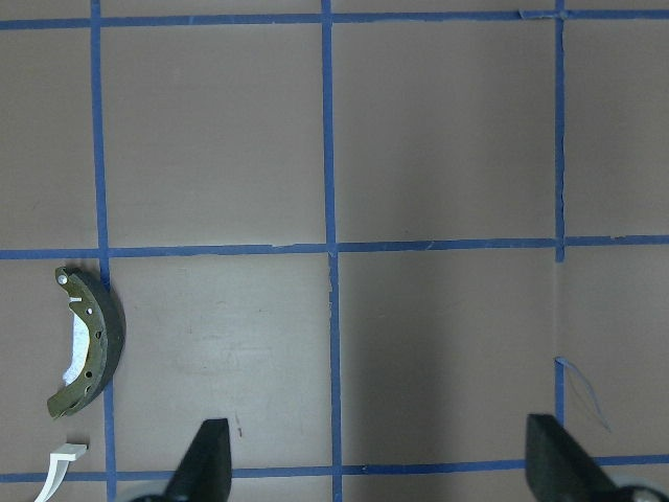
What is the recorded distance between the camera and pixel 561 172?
513 millimetres

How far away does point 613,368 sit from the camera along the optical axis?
52.2cm

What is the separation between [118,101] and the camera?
50.3 centimetres

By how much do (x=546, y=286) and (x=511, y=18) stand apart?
284mm

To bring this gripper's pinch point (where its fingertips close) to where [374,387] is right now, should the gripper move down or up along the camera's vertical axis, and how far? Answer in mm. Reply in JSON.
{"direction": "down", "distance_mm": 86}

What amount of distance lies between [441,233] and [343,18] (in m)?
0.247

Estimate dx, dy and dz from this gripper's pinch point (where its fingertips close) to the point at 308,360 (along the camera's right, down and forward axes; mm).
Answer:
(-43, 57, 356)

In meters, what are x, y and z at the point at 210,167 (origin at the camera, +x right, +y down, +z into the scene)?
(-0.132, -0.089, 0.507)

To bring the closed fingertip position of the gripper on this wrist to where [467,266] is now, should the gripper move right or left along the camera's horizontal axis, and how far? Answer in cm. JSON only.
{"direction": "right", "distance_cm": 12.6}

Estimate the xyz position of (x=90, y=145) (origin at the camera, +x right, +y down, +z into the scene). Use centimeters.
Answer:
(-25.7, -11.1, 50.4)

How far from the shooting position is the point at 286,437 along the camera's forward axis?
0.519m

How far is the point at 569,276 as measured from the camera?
51.7cm

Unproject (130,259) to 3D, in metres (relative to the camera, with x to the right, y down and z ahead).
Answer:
(-0.217, 0.007, 0.509)

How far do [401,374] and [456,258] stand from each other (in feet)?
0.448

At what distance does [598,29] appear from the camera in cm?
50.8

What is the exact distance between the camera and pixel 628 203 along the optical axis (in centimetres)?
51.5

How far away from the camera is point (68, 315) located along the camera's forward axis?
51.0 cm

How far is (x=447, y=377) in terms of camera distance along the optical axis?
51.9 centimetres

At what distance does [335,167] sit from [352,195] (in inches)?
1.34

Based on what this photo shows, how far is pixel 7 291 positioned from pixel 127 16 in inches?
12.31

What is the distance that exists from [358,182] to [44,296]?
1.151 feet

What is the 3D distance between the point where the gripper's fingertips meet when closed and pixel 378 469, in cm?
40.3
